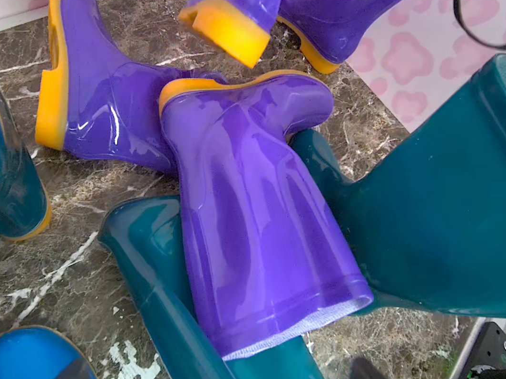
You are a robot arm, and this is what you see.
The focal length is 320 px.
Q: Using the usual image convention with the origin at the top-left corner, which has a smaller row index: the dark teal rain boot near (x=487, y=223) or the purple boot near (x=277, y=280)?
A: The dark teal rain boot
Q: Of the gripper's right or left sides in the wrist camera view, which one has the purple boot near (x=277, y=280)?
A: Right
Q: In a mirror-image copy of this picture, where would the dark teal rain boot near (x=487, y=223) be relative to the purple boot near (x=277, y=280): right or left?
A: Left
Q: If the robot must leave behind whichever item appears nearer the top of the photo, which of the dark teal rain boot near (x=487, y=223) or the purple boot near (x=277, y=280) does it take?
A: The purple boot
